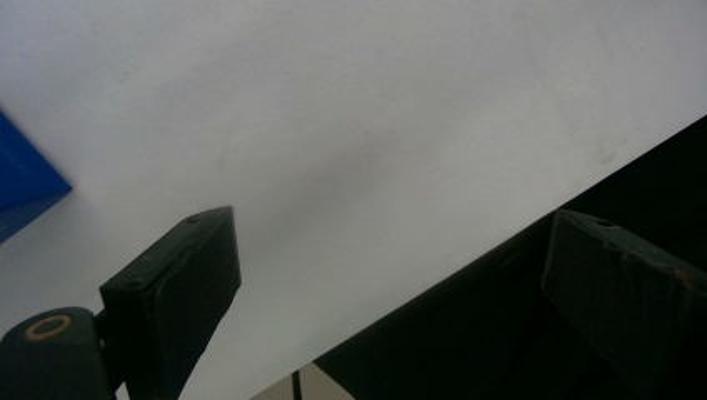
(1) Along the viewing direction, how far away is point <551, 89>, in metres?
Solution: Close to 0.180 metres.
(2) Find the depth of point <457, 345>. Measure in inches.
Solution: 10.9 inches from the camera.
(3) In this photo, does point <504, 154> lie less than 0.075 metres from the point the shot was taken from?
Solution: No.
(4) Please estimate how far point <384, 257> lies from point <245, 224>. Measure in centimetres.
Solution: Around 7.3 centimetres.
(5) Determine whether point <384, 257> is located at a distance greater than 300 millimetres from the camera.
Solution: No.
